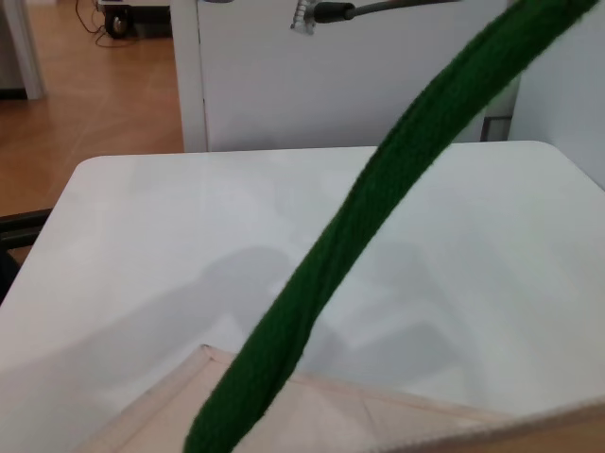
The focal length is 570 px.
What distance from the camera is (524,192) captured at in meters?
0.60

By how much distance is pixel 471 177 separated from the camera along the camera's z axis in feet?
2.05

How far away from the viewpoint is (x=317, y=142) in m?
0.76

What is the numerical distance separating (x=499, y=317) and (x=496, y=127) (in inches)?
17.35

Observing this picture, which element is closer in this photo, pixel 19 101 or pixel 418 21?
pixel 418 21

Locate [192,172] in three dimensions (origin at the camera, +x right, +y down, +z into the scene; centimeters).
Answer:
(-13.2, -6.3, 64.8)

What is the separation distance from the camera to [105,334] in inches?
16.68

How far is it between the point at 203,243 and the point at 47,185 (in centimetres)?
169.4

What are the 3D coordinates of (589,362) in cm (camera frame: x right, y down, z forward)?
(19.4, 9.3, 39.9)

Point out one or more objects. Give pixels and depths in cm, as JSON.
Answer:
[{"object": "white cabinet", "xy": [331, 85], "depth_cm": 71.8}]

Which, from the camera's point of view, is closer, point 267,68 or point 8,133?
point 267,68

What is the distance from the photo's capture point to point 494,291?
463 millimetres

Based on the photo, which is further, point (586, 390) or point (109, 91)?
point (109, 91)

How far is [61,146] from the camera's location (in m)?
2.26

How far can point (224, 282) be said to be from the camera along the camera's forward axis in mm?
475

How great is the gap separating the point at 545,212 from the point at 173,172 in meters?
0.40

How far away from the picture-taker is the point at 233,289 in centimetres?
46.8

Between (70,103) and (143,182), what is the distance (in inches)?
89.18
